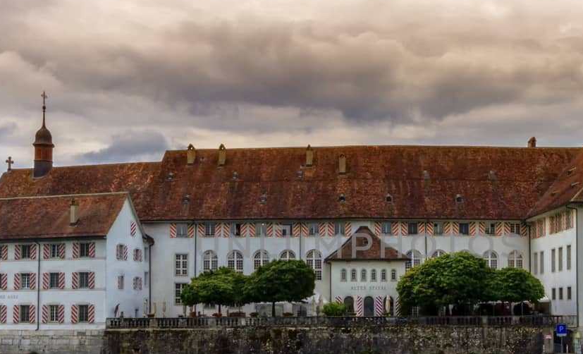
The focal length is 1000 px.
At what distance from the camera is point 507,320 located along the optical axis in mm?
53486

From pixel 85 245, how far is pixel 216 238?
907 centimetres

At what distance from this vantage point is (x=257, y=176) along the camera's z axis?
68.2 metres

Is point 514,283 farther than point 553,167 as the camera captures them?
No

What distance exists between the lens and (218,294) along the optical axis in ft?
190

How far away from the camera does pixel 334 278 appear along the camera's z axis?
61679mm

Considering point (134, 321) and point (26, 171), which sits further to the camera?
point (26, 171)

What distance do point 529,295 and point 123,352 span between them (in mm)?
23101

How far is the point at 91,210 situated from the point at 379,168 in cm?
1947

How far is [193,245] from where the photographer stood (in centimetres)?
6527

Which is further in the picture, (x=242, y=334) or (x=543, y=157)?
(x=543, y=157)

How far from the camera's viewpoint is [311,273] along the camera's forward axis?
189 ft

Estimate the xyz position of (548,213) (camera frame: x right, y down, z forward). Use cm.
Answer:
(1544, 215, 5926)

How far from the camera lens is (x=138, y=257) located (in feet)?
210

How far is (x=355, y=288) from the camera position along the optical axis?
2411 inches

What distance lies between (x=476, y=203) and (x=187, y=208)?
18.8m

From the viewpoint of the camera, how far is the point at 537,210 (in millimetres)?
61351

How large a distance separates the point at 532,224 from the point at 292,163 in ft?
55.6

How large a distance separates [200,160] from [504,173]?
20983 millimetres

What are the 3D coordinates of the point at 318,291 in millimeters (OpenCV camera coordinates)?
(1732, 7224, 62872)

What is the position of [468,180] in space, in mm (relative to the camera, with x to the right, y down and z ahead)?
(11848, 244, 66558)
